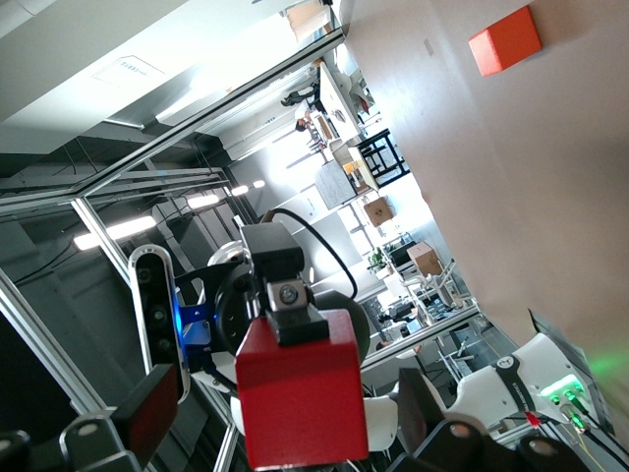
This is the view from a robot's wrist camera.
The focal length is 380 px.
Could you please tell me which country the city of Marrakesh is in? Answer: Marrakesh is in Morocco.
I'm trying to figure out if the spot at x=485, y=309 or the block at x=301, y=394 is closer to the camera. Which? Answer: block at x=301, y=394
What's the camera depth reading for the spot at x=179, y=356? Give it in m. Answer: 0.250
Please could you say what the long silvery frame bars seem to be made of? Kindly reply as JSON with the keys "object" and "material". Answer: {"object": "frame bars", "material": "metal"}
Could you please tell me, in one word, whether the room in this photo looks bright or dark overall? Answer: Bright
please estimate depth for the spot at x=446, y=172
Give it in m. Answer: 1.003
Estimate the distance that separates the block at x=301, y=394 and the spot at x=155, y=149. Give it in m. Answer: 1.462
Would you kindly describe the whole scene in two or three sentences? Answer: The photo shows a tilted view of a robotics workspace, with dark gripper fingers at the bottom edge and a red block in front of another robot's wrist equipment. A plain brownish surface with an orange-red block on it fills the right side, and a white robot arm with a glowing green light is at the lower right. Behind a metal frame, there is a busy room with desks, cardboard boxes and bright ceiling lights.
